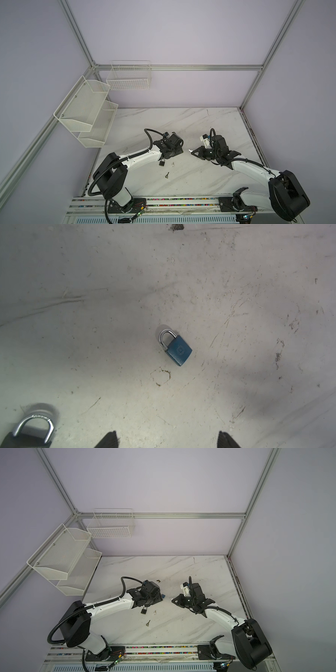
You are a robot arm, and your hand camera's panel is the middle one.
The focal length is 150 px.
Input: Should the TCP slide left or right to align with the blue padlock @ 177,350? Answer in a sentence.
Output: That's right.
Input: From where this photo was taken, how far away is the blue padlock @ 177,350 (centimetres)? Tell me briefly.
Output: Approximately 17.1 cm.
